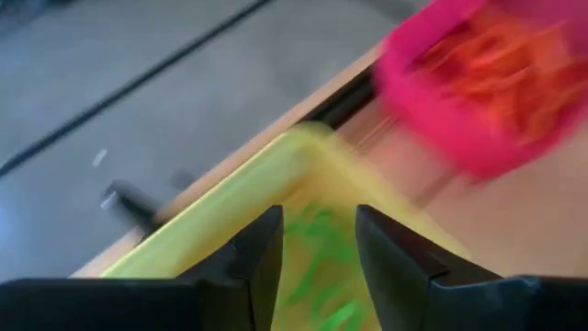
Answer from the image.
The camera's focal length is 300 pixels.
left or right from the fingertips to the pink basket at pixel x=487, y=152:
right
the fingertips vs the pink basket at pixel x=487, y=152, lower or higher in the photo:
lower
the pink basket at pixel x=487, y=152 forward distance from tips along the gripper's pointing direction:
8.4 centimeters
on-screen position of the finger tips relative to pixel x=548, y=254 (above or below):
above
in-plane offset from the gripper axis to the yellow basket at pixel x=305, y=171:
0.3 centimeters left, then 2.3 centimeters down
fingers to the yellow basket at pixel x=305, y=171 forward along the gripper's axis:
11.0 centimeters
